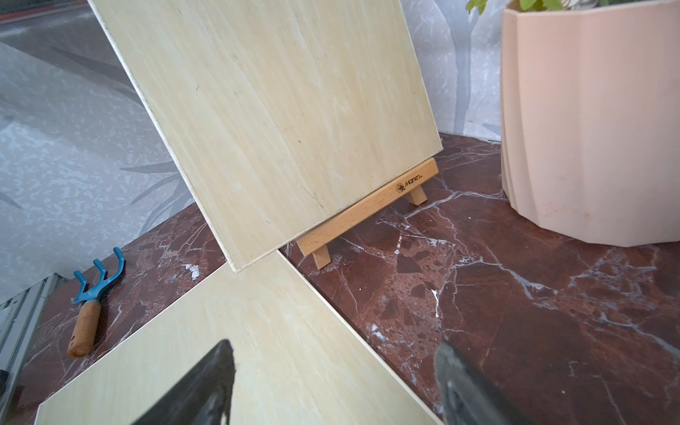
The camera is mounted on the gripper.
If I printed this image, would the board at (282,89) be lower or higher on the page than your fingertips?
higher
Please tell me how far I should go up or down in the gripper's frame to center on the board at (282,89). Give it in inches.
up by 3.4 inches
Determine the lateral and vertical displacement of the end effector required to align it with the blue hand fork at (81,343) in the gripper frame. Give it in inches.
left by 12.4 inches, down by 7.1 inches
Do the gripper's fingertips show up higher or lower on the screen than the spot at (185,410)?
higher
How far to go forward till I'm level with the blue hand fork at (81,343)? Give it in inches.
around 5.3 inches
